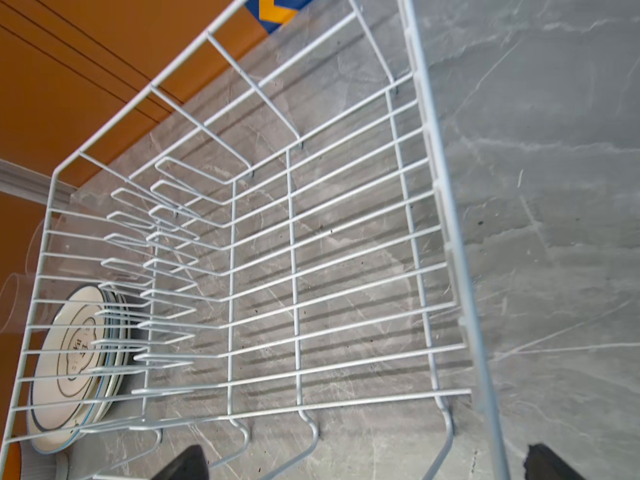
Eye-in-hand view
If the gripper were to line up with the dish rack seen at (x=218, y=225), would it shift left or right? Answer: left
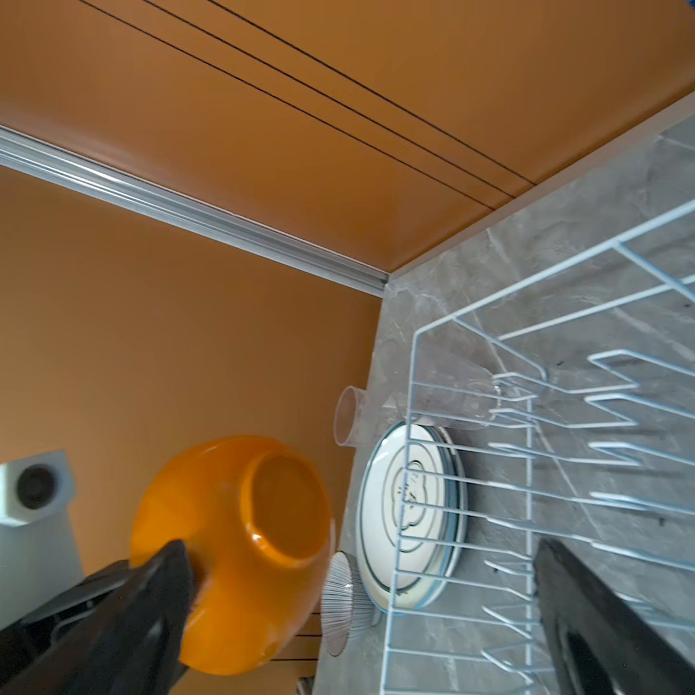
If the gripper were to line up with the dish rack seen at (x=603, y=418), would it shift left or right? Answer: right
